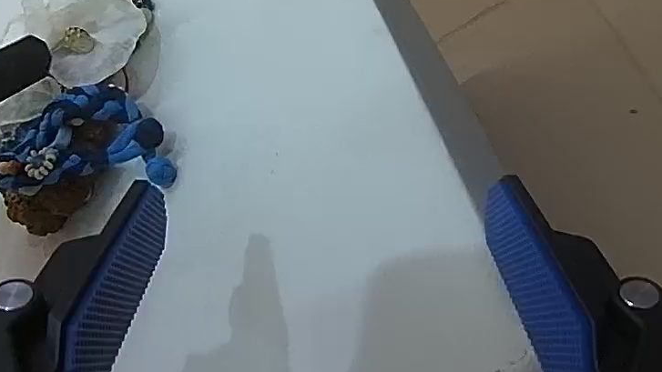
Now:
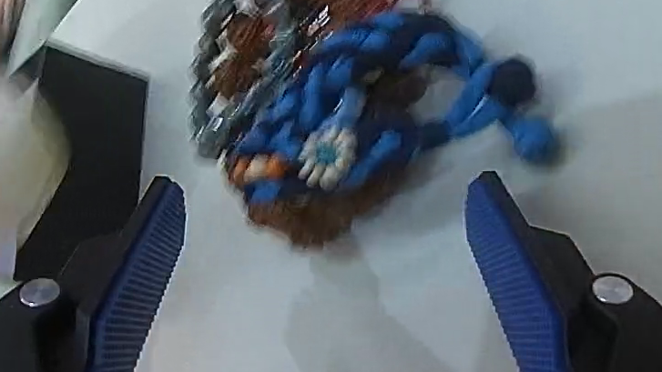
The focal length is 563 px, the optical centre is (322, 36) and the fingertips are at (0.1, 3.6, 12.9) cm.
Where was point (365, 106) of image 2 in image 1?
[71, 140]
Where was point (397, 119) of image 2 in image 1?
[82, 146]
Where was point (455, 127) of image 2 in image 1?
[111, 157]
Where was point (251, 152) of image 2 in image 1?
[2, 157]
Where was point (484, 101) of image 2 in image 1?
[132, 144]
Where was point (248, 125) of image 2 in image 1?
[8, 143]
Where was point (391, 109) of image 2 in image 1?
[89, 145]
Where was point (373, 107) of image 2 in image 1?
[76, 141]
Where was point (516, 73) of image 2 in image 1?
[149, 127]
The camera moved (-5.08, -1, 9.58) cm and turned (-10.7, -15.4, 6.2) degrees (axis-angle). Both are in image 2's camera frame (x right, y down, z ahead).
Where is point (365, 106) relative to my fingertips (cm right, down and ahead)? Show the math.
In image 1: (71, 140)
Lens distortion: too large to triangulate
Estimated depth ≈ 13.7 cm
Right of the camera = (x - centre x) · depth / focal length = (365 - 322) · 13.7 / 563 = 1.0 cm
Down from the camera = (y - centre y) · depth / focal length = (106 - 36) · 13.7 / 563 = 1.7 cm
From the fingertips = (right, down, depth) - fingertips = (1.0, 1.7, 13.7) - (0.1, 3.6, 12.9) = (0.9, -1.9, 0.8) cm
Between the fingers? maybe
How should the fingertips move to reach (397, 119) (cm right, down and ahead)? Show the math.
In image 1: (82, 146)
Lens distortion: too large to triangulate
Estimated depth ≈ 13.0 cm
Right of the camera = (x - centre x) · depth / focal length = (397 - 322) · 13.0 / 563 = 1.7 cm
Down from the camera = (y - centre y) · depth / focal length = (119 - 36) · 13.0 / 563 = 1.9 cm
From the fingertips = (right, down, depth) - fingertips = (1.7, 1.9, 13.0) - (0.1, 3.6, 12.9) = (1.6, -1.7, 0.1) cm
Between the fingers? maybe
